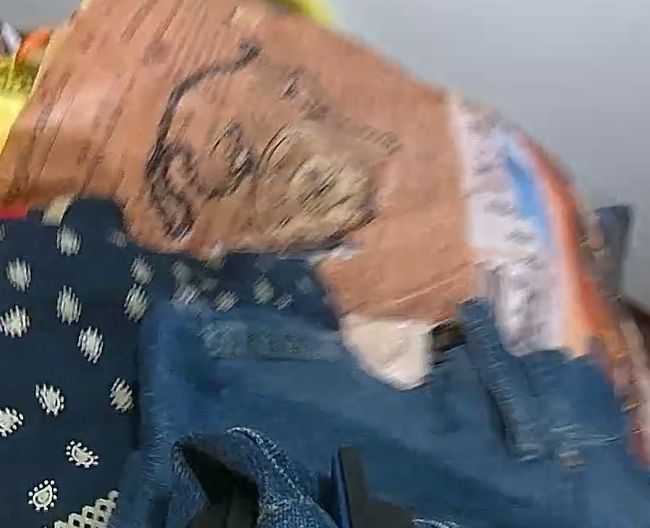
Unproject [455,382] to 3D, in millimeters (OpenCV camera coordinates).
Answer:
(79, 69, 291)

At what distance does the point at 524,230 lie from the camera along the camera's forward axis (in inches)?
18.84

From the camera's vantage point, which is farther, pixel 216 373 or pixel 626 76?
pixel 626 76

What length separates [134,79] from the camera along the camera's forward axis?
0.353 metres

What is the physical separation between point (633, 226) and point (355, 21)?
115.0 centimetres

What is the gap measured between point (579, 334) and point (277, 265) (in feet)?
1.262

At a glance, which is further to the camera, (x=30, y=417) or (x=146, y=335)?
(x=146, y=335)

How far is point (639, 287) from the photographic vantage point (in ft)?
5.654

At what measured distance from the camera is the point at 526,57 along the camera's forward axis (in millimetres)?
1205

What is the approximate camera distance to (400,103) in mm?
571

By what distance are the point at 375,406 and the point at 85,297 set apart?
0.458 feet

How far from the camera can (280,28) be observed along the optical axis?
496 millimetres

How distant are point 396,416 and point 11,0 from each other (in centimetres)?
146.5

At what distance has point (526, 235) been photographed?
1.558 feet

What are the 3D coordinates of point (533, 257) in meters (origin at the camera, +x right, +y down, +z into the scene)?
(0.202, -0.011, 0.463)

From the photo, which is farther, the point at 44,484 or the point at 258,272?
the point at 258,272

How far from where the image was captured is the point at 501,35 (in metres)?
1.173

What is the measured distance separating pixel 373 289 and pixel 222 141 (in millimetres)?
169

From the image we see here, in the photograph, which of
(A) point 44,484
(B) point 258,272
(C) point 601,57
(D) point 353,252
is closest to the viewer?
(A) point 44,484

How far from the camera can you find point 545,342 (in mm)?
434

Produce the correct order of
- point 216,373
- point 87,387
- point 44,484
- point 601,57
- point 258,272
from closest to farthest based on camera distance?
point 44,484
point 87,387
point 216,373
point 258,272
point 601,57

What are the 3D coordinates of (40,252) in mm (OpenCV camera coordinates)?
(-115, -8, 184)

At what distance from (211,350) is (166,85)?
0.850 feet
